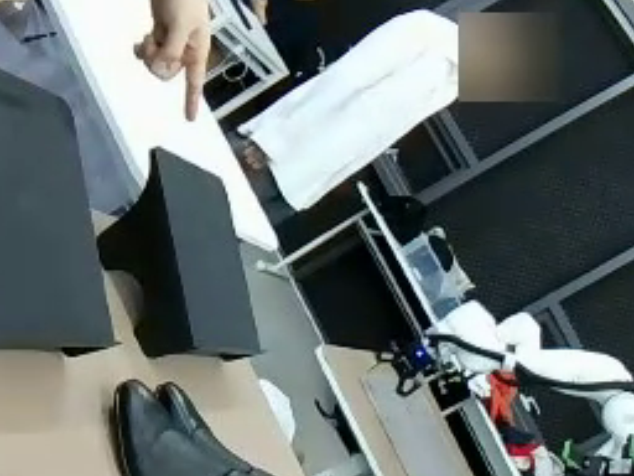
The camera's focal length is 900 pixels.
Prompt: Guess how far point (508, 184) is from the lens. [m] Digits only.
Response: 4.85

Prompt: What's the depth of point (496, 192) in this frame? [m] Digits only.
Response: 4.87

Prompt: Give me the depth of point (95, 266). [m] Digits only.
Response: 0.82

Prompt: Give me the depth of point (305, 420). [m] Digits only.
Response: 2.49

Prompt: What depth does the camera see point (117, 100) at? [m] Digits only.
Response: 1.39

Prompt: Tell me how far into the scene point (167, 221) sits, measured from the camera. [m] Digits only.
Response: 1.01

Prompt: From where this photo was taken, how far away is point (100, 311)? [m] Digits only.
Response: 0.80

